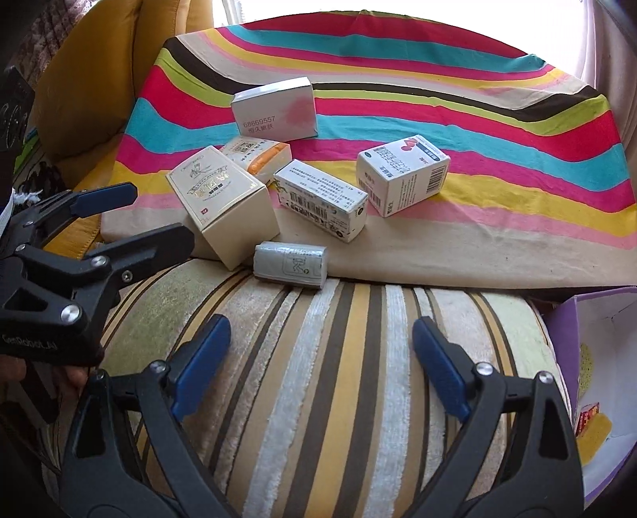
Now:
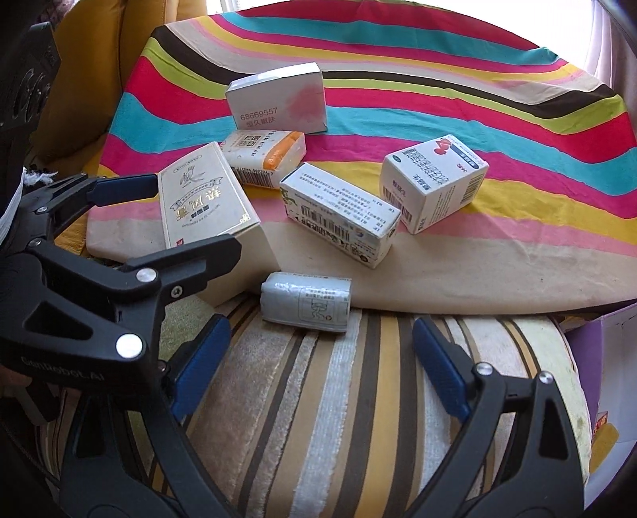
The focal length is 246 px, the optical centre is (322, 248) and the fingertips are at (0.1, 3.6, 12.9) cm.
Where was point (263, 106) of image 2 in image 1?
[262, 115]
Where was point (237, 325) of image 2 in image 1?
[232, 287]
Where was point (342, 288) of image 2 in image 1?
[318, 249]
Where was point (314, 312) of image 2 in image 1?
[295, 266]
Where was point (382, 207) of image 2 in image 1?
[352, 191]
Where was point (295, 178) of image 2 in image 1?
[286, 170]
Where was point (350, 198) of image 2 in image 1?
[327, 185]
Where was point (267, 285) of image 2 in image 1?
[260, 246]
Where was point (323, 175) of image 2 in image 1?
[308, 168]
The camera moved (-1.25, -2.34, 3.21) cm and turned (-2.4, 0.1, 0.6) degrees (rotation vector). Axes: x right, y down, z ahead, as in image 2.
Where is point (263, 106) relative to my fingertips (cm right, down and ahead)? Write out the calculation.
Match in image 1: (262, 115)
Lens distortion: too large to triangulate
Depth ≈ 18.8 cm
Right of the camera ≈ -5.3 cm
Down from the camera ≈ -12.6 cm
Offset = (right, down, depth) - fingertips = (-5.3, -12.6, 18.8) - (0.1, 3.6, 12.9) = (-5.4, -16.2, 5.9) cm
If I closed now, would that point be between the fingertips? no
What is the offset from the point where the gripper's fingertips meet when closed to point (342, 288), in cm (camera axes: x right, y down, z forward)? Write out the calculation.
Match in image 1: (318, 249)
Lens distortion: small
With the camera's turn undone = (318, 249) rotated by (2.4, -0.1, -0.6) degrees = (318, 239)
Shift in y = 239 - 288 = -49 px
Pixels from centre = 239 - 248 = -9 px
Depth = (focal length * move down - pixels from centre * move ahead) / shift = (246 * (-2.34) - (-9) * 3.21) / (-49) = (-575.64 - (-28.89)) / (-49) = -546.75 / (-49) = 11.2 cm
Right of the camera = (x - centre x) * depth / focal length = (342 - 322) * 11.2 / 246 = 0.9 cm
Down from the camera = (y - centre y) * depth / focal length = (288 - 248) * 11.2 / 246 = 1.8 cm
Offset = (right, down, depth) - fingertips = (0.9, 1.8, 11.2) - (0.1, 3.6, 12.9) = (0.8, -1.8, -1.7) cm
If I closed now, would that point be between the fingertips? no
